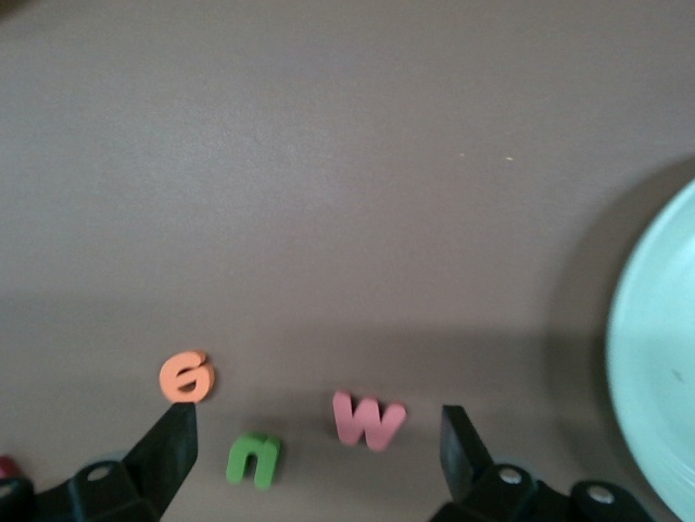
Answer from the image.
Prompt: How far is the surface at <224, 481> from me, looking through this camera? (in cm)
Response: around 21.6cm

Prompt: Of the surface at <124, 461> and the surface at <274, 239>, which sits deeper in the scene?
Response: the surface at <274, 239>

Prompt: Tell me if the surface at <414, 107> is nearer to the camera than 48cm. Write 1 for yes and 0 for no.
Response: 1

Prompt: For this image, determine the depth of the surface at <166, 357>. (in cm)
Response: around 21.5cm

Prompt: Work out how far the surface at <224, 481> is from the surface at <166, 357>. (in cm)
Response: around 7.1cm

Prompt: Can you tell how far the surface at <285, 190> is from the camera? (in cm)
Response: around 21.2cm

